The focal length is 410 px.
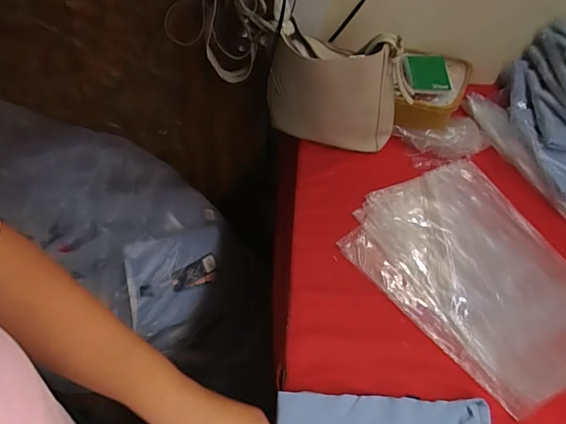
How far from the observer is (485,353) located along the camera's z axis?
0.58 metres

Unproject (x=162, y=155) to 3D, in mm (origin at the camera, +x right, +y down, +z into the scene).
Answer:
(-307, -144, 1051)

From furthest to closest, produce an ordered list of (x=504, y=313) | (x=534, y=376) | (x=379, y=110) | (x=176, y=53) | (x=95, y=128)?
(x=95, y=128) > (x=176, y=53) > (x=379, y=110) > (x=504, y=313) > (x=534, y=376)

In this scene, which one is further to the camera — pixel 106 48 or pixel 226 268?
pixel 226 268

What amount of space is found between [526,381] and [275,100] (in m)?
0.63

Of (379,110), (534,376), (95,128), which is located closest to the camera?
(534,376)

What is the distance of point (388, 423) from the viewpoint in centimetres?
49.2

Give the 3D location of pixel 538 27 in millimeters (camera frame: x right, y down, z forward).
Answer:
(537, -389, 874)

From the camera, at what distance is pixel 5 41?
32.15 inches

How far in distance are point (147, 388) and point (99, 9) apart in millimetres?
712

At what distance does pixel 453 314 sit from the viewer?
2.005 ft

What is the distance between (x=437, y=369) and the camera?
556 millimetres

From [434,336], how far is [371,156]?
0.38m

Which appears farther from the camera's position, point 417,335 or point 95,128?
point 95,128

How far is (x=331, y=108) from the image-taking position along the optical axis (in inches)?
29.96

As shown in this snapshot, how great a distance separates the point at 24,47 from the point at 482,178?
943 millimetres

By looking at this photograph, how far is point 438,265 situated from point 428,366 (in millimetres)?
168

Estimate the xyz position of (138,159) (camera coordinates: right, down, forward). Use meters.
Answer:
(-0.336, -0.122, 0.958)

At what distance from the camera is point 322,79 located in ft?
2.35

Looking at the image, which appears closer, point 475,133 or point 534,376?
point 534,376

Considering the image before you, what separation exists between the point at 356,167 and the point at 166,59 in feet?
1.47

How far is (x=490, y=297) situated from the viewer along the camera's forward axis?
0.63m

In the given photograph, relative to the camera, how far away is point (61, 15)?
78.0cm
